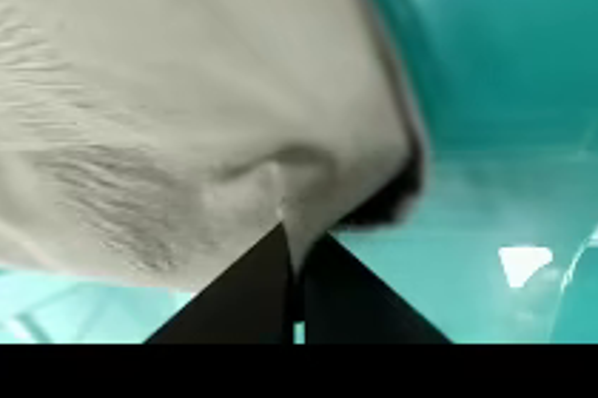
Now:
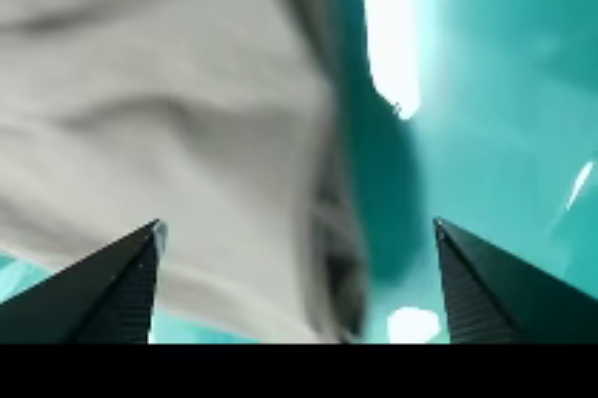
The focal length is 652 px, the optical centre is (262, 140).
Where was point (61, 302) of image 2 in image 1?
on the gripper
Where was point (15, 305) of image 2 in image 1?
on the gripper
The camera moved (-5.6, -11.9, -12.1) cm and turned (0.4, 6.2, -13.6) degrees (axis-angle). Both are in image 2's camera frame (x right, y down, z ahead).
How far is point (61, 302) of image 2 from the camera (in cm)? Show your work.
In image 1: it moves with the camera, so can't triangulate
Depth by eye ~ 11.6 cm
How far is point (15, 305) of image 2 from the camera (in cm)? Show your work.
In image 1: it moves with the camera, so can't triangulate
Depth by eye ~ 11.5 cm
